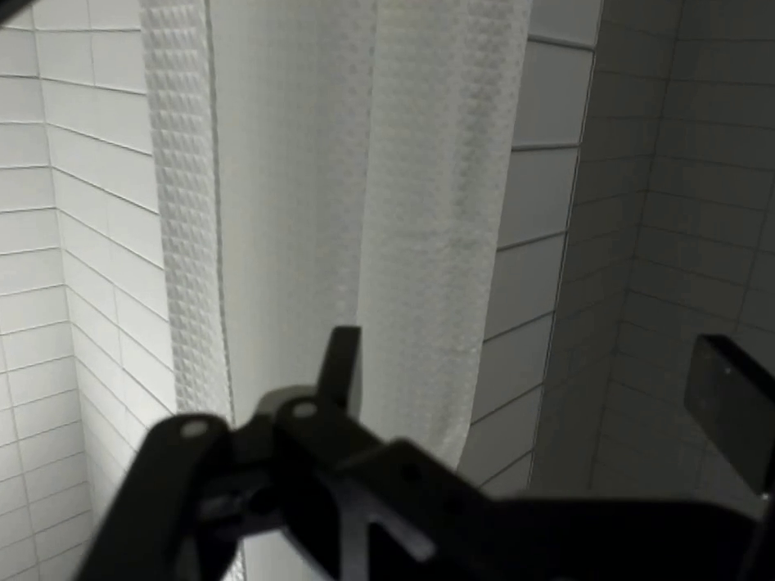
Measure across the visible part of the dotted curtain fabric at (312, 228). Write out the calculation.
Real span ≈ 20.0 cm
Edges: (163, 228), (497, 228)
Apparent span = 497 − 163 = 334 px
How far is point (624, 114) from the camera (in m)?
1.083
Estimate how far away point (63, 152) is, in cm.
100.7
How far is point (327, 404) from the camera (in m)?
0.116
